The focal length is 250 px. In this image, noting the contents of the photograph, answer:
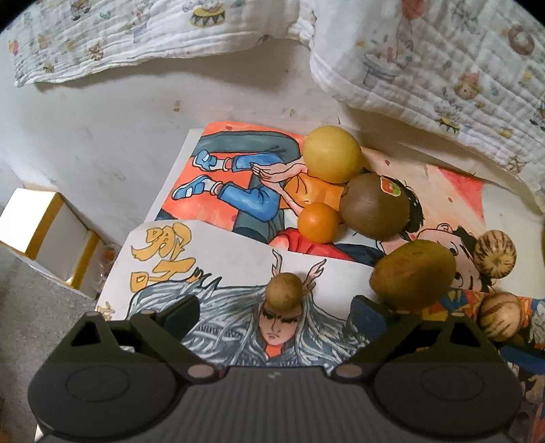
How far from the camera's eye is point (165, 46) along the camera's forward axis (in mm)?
183

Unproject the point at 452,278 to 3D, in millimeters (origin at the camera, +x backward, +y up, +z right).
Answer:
(-162, -33, 141)

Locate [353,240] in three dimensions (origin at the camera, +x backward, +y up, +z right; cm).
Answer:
(-22.1, -0.4, 7.0)

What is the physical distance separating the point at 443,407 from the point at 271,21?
263 mm

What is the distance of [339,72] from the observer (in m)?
0.152

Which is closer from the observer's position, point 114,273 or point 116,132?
point 114,273

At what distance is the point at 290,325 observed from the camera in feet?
0.585

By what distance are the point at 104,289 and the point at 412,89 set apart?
29.9 centimetres

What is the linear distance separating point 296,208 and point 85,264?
33.00 inches

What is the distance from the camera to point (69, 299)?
0.750 m

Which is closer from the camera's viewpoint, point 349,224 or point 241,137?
point 349,224

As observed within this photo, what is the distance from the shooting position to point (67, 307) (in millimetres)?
732

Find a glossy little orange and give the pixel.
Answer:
(318, 222)

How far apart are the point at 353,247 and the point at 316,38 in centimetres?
17.8

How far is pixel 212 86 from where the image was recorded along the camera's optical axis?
25.1cm

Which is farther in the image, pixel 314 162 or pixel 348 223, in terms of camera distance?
pixel 314 162

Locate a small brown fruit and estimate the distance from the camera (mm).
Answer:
(285, 291), 174 mm

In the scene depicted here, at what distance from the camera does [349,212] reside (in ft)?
0.667

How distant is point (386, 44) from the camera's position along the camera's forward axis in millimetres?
126
